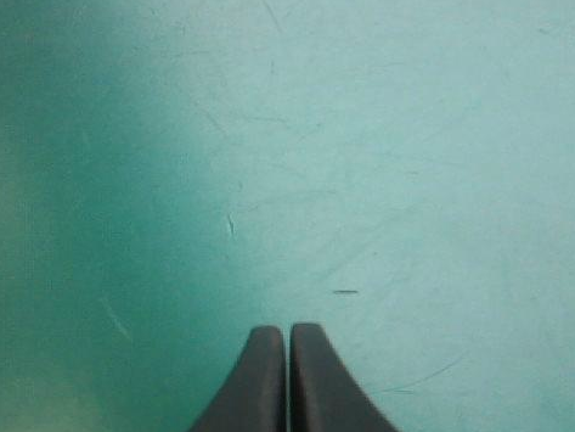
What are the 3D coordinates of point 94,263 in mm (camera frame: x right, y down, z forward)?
(-73, 18, 229)

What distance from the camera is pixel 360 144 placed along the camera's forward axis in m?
0.240

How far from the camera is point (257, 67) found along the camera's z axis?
0.818 feet

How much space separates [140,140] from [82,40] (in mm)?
53

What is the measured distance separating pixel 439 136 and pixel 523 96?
0.038 meters

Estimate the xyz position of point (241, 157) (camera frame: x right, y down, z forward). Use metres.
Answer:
(-0.018, -0.023, 0.239)

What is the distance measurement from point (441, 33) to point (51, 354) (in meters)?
0.199

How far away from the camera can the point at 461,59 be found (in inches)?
9.81

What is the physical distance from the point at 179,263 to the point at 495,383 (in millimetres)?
123

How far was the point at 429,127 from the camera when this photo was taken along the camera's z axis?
0.793 feet

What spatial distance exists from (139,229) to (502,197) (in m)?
0.141

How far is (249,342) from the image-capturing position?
4.24 inches

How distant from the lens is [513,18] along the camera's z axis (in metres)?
0.254

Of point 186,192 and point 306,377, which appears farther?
point 186,192

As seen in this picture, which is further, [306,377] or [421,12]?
[421,12]

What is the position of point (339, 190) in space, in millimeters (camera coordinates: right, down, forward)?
(20, -10, 235)

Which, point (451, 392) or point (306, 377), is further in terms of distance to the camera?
point (451, 392)

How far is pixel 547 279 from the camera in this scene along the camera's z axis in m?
0.225

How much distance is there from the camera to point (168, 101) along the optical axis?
24.6 cm

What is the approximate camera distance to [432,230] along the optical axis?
0.230 m

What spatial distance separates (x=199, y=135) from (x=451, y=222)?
0.105m
